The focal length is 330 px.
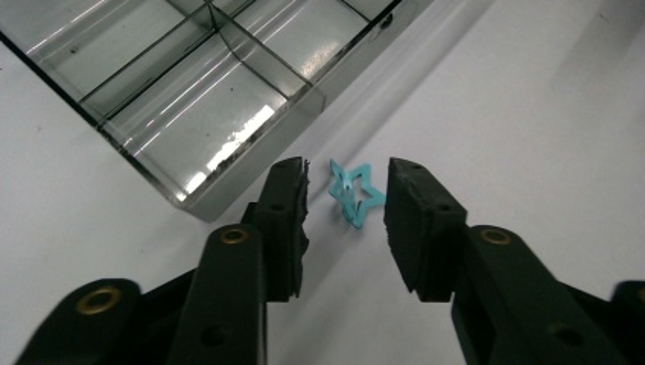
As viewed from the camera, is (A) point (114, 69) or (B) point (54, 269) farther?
(A) point (114, 69)

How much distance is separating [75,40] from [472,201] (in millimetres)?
191

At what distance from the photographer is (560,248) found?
139 millimetres

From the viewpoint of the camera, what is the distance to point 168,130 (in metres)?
0.140

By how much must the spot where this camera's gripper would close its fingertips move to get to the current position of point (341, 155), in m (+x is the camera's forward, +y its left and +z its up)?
(0.032, 0.002, 0.014)

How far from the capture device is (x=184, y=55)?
5.88 inches

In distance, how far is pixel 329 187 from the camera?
0.139 m

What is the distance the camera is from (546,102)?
158 mm

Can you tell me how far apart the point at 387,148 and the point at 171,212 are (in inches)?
3.70

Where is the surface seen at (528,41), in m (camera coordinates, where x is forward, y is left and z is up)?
(0.167, -0.105, 0.072)

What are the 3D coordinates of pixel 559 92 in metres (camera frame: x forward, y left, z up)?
(0.160, -0.116, 0.045)

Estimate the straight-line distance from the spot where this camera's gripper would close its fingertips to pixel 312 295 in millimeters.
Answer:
46

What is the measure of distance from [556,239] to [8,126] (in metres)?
0.235

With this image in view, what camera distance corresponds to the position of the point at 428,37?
16.4 cm

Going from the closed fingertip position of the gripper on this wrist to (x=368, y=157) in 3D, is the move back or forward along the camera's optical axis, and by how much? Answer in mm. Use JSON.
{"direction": "forward", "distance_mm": 32}

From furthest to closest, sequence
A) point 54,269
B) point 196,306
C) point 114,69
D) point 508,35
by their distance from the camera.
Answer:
point 508,35 → point 114,69 → point 54,269 → point 196,306

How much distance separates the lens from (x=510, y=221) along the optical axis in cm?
14.1

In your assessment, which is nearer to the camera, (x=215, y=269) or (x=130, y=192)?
(x=215, y=269)

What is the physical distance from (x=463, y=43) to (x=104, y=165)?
0.174 m

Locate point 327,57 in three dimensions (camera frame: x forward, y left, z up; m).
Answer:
(0.155, -0.002, 0.059)

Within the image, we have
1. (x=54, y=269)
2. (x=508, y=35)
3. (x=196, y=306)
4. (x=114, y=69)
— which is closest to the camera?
(x=196, y=306)

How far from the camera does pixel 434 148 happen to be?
14.7cm

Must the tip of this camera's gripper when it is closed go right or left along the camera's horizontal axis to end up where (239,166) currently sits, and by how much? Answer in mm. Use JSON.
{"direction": "left", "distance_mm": 35}

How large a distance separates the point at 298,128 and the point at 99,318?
0.091 metres

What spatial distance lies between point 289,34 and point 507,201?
0.125 metres

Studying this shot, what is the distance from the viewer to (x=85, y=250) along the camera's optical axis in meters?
0.125

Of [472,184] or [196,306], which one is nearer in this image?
[196,306]
